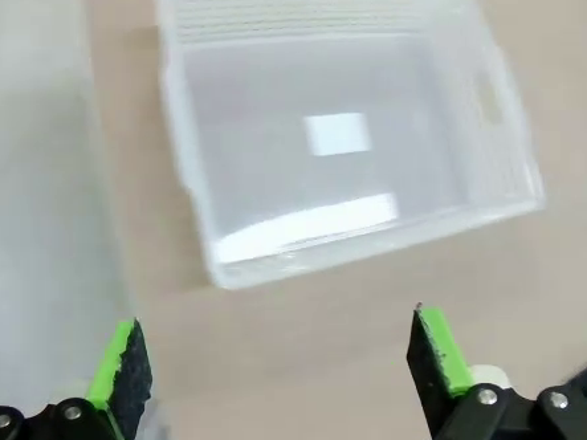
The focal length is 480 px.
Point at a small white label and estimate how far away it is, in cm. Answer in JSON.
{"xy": [335, 134], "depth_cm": 40.9}
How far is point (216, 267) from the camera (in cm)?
29.2
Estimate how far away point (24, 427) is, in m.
0.100
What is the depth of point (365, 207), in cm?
40.2
